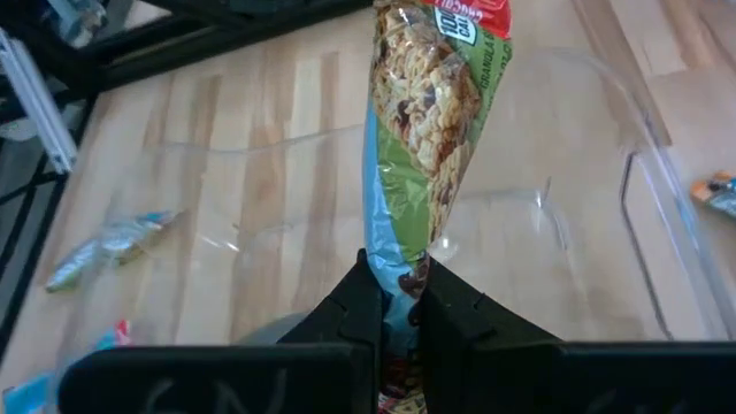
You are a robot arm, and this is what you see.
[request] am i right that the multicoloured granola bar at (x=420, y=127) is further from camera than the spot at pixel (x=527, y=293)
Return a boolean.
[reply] false
